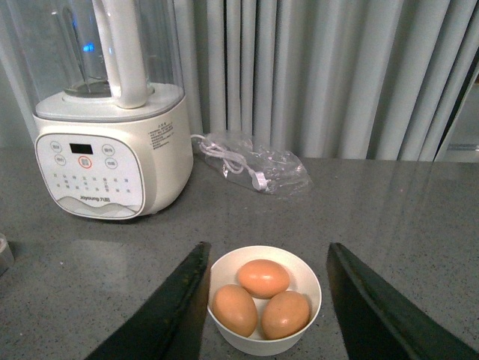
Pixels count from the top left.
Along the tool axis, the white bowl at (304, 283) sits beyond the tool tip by 0.149 m.
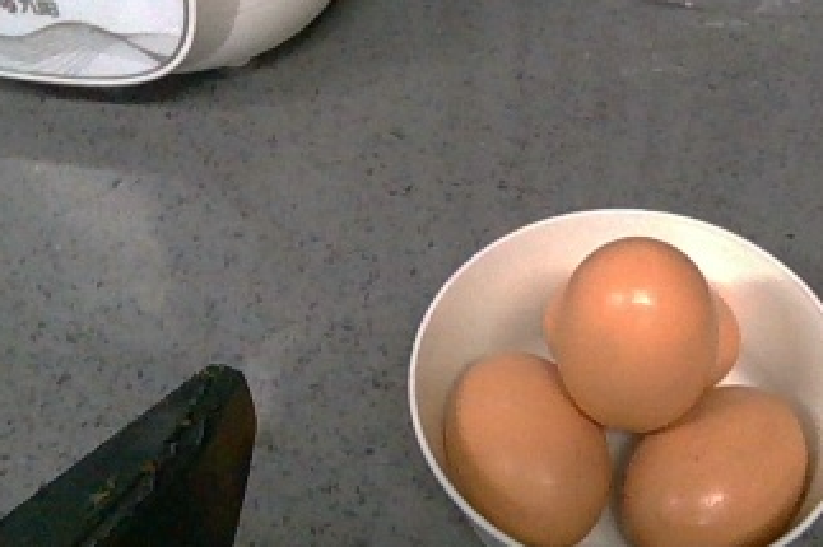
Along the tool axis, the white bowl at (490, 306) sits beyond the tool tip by 0.163 m.
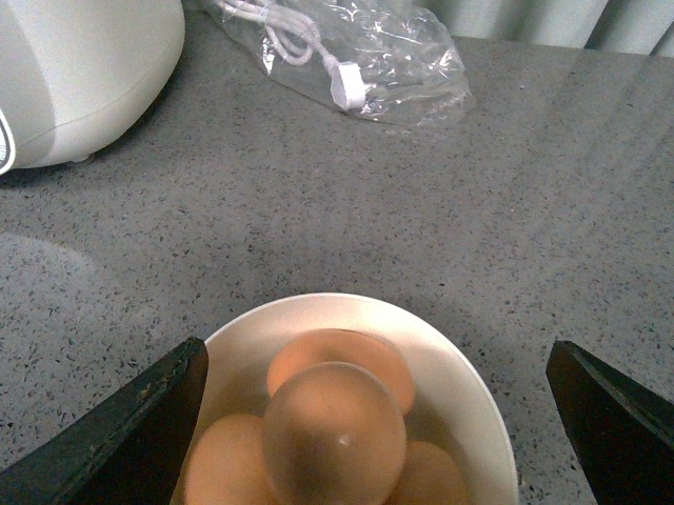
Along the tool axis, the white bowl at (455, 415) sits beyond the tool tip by 0.027 m.
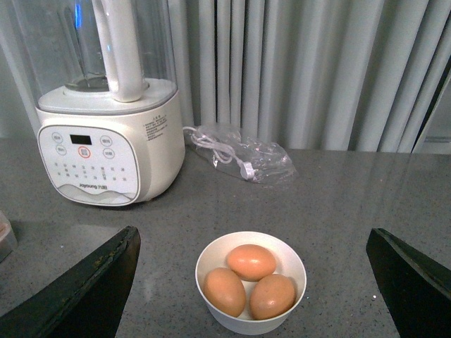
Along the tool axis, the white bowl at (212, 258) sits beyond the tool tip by 0.161 m.
